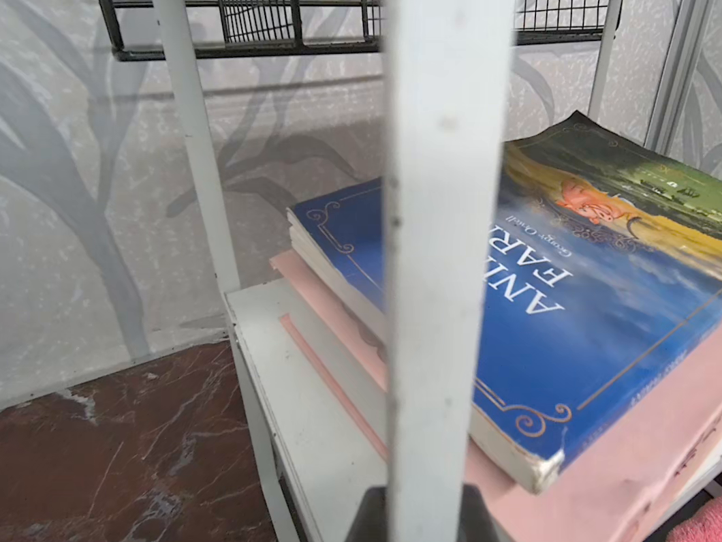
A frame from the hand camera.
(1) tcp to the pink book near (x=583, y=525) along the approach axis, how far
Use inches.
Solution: 0.6 in
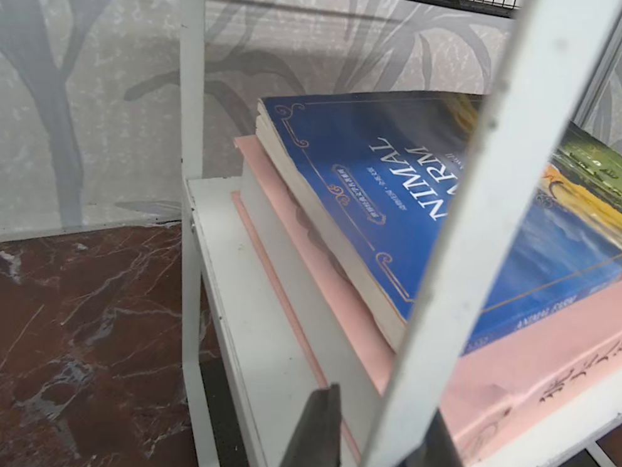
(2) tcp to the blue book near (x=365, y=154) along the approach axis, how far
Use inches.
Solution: 4.7 in
